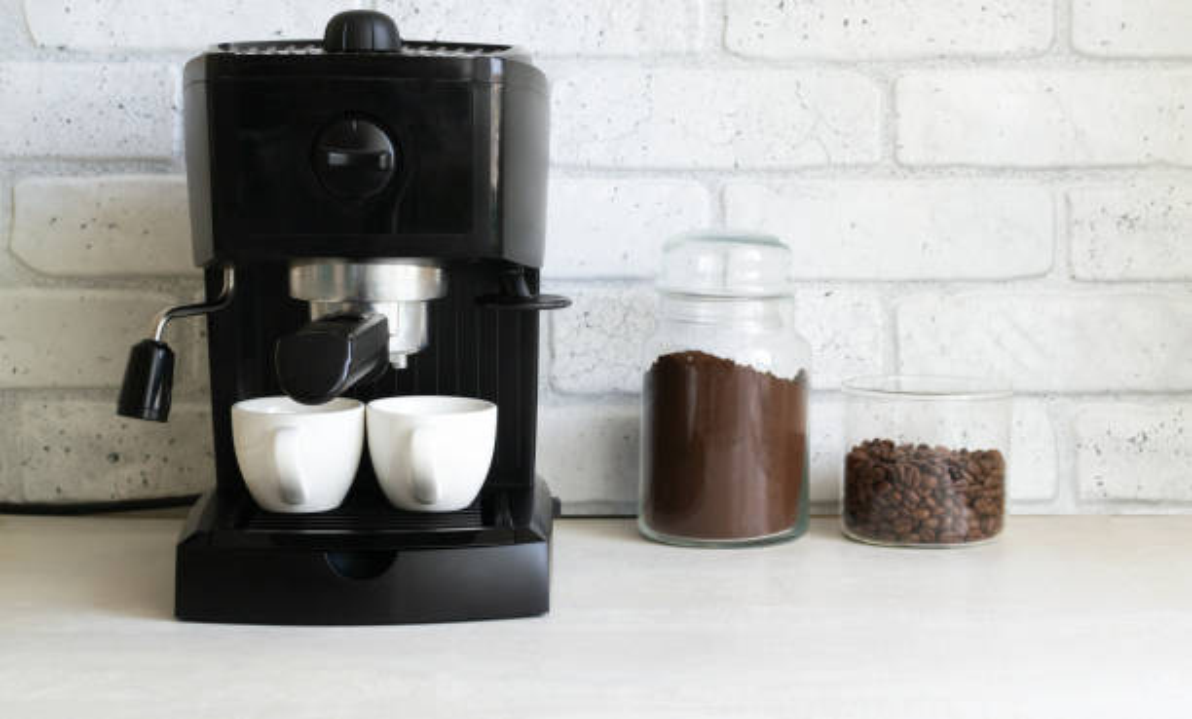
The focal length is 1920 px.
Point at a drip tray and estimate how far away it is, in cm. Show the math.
Position in the image: (365, 521)
Opposite edges: (242, 525), (482, 521)
Apparent size = √((482 − 242)² + (525 − 521)²) = 240 px
Physical size ≈ 12.2 cm
Distance from the camera = focal length × physical size / apparent size = 1920 × 12.2 / 240 = 97.6 cm
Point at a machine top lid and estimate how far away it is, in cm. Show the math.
Position in the image: (367, 41)
Opposite edges: (219, 45), (519, 53)
Apparent size = √((519 − 219)² + (53 − 45)²) = 300 px
Physical size ≈ 14.6 cm
Distance from the camera = focal length × physical size / apparent size = 1920 × 14.6 / 300 = 93.4 cm
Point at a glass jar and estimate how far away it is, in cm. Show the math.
Position in the image: (723, 396)
Opposite edges: (723, 544), (727, 236)
Apparent size = √((727 − 723)² + (544 − 236)²) = 308 px
Physical size ≈ 17.6 cm
Distance from the camera = focal length × physical size / apparent size = 1920 × 17.6 / 308 = 109.7 cm
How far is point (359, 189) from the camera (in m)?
0.925
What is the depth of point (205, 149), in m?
0.942
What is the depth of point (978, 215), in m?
1.194
